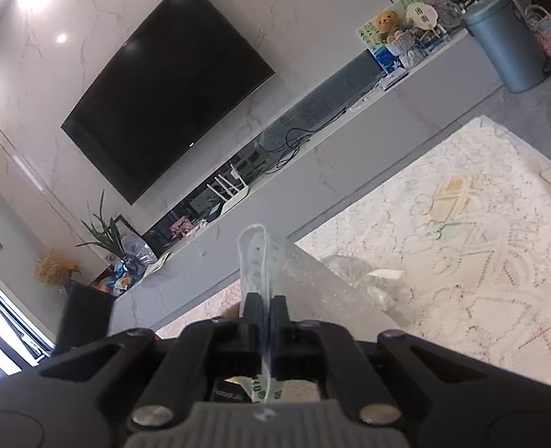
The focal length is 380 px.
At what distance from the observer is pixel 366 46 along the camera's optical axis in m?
1.808

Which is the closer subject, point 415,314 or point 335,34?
point 415,314

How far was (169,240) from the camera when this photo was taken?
8.461 ft

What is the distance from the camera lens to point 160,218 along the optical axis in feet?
8.178

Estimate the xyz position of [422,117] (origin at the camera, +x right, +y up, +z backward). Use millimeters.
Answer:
(699, 497, -1686)

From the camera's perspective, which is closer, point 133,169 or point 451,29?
point 451,29

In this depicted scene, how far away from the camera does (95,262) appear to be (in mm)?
2801

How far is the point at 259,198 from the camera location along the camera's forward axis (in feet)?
6.654

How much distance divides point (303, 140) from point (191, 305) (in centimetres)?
122.7

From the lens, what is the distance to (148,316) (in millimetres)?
2592

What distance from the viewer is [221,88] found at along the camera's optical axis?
1.927 m

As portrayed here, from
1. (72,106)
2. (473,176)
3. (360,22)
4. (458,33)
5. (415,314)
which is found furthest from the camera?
(72,106)

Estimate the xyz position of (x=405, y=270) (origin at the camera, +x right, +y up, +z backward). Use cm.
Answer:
(15.3, -5.5, -43.4)

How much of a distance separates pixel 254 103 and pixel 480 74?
3.910 ft

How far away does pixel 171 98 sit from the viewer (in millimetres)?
1991

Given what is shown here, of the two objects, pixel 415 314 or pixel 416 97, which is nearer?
pixel 415 314

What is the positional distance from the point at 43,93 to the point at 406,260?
2629mm

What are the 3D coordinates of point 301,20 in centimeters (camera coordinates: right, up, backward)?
(13.5, 104.3, -179.3)

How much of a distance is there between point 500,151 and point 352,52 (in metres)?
1.591

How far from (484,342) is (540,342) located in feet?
0.174

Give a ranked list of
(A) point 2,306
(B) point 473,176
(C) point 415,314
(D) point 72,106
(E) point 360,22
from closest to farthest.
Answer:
(C) point 415,314
(B) point 473,176
(E) point 360,22
(D) point 72,106
(A) point 2,306

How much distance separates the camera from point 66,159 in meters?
2.397

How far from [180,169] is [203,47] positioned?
0.767m
